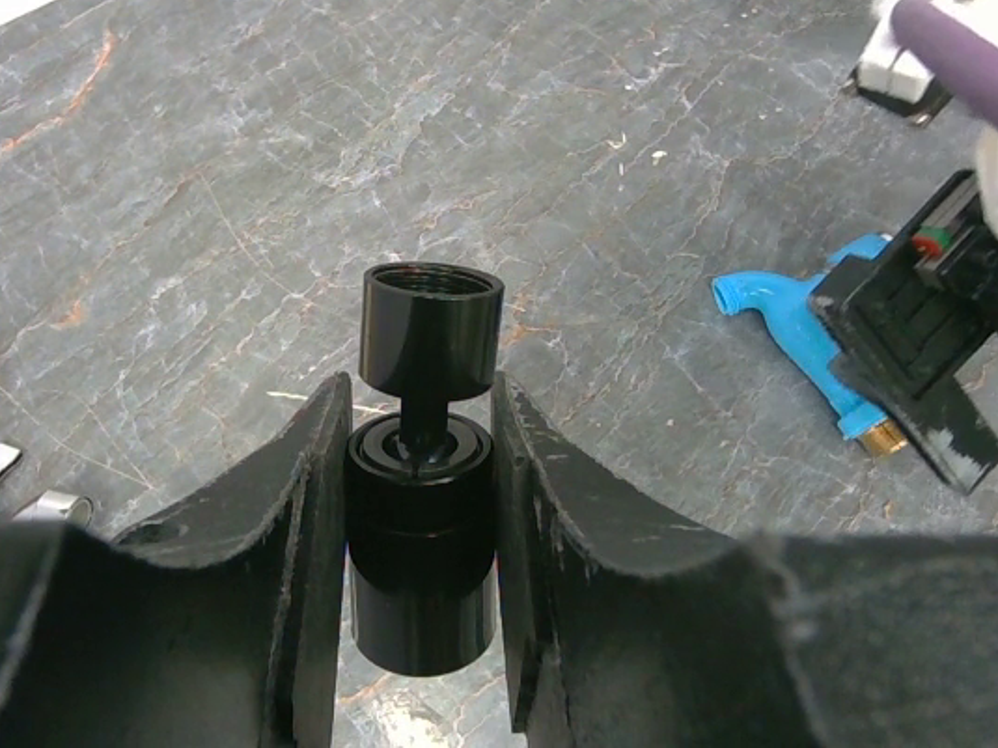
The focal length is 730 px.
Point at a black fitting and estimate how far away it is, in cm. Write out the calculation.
Pixel: (416, 463)
Edge pixels: (348, 467), (491, 471)
Size in pixels = √((491 - 348)² + (471 - 467)²) = 143 px
True size ≈ 1.9 cm
Depth = focal length · true size / size in pixels = 730 · 1.9 / 143 = 9.7 cm
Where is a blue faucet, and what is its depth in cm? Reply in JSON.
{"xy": [778, 295], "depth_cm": 34.9}
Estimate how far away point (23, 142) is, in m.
0.484
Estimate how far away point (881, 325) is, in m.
0.216
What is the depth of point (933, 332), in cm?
22.0
